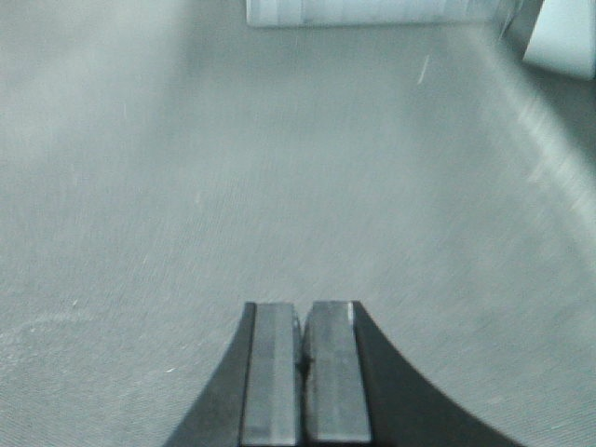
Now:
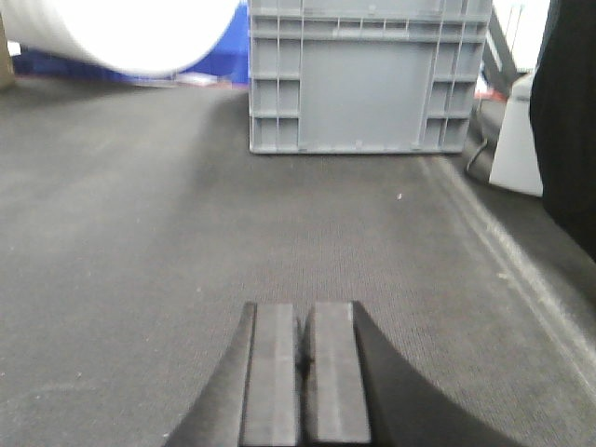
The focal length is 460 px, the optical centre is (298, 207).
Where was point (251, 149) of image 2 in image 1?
[249, 21]
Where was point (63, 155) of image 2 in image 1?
[34, 28]
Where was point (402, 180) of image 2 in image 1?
[424, 56]
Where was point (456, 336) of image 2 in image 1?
[479, 252]
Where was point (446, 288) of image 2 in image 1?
[470, 194]
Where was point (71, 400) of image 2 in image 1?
[68, 333]
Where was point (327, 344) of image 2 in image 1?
moved
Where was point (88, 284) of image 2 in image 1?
[74, 194]
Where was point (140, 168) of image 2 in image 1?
[121, 44]
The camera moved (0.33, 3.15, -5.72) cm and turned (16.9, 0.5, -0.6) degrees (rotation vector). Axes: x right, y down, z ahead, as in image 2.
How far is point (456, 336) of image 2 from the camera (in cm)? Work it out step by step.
Match in image 1: (479, 252)
Lens distortion: small
Without the rotation = (479, 252) rotated by (-16.9, -0.5, 0.6) degrees = (487, 399)
Parallax in y = 399 - 336 = 63 px
Pixels from centre = 399 - 207 = 192 px
Depth = (focal length * move down - pixels from centre * move ahead) / parallax = (460 * 3.15 - 192 * (-5.72)) / 63 = (1449 - (-1098.24)) / 63 = 2547.24 / 63 = 40.4 cm
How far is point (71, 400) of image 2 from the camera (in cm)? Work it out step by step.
Match in image 1: (68, 333)
Lens distortion: small
Without the rotation = (68, 333) rotated by (-16.9, -0.5, 0.6) degrees = (28, 495)
Parallax in y = 495 - 400 = 95 px
Pixels from centre = 495 - 207 = 288 px
Depth = (focal length * move down - pixels from centre * move ahead) / parallax = (460 * 3.15 - 288 * (-5.72)) / 95 = (1449 - (-1647.36)) / 95 = 3096.36 / 95 = 32.6 cm
